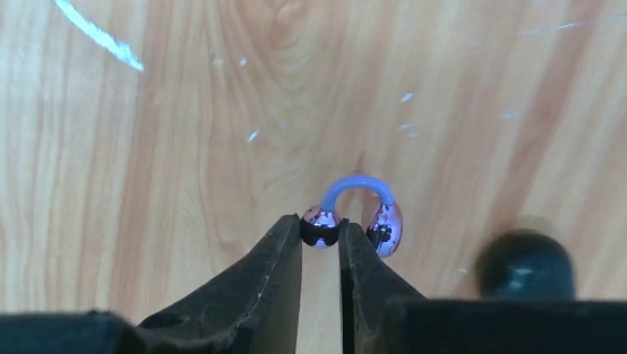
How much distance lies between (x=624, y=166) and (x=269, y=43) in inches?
6.05

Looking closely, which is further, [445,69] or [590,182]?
[590,182]

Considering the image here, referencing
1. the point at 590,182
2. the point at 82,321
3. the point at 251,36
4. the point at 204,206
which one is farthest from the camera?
the point at 590,182

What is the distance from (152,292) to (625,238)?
0.203 metres

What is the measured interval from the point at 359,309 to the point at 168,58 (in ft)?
0.341

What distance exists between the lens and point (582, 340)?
1.23 inches

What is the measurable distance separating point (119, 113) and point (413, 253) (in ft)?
0.394

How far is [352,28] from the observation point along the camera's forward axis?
0.504ft

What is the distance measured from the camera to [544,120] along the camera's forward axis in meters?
0.179

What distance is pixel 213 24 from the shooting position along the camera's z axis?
0.481 ft

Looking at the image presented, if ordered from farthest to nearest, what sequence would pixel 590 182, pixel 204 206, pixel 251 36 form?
1. pixel 590 182
2. pixel 204 206
3. pixel 251 36

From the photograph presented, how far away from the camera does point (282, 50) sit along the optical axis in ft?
0.502

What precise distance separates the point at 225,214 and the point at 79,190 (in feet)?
0.156

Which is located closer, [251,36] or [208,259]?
[251,36]

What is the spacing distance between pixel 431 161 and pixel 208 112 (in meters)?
0.081

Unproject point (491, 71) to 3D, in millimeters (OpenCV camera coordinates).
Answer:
(63, -37, 167)

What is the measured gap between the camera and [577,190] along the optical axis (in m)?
0.196

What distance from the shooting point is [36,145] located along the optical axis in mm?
153

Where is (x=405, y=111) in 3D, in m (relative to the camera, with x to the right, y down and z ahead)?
(0.032, -0.023, 0.169)

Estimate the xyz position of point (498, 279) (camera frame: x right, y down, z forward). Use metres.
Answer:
(0.072, 0.040, 0.186)

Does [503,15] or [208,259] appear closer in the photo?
[503,15]

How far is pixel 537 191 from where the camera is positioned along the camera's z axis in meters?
0.192

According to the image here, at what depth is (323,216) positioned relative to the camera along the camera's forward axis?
0.137 meters
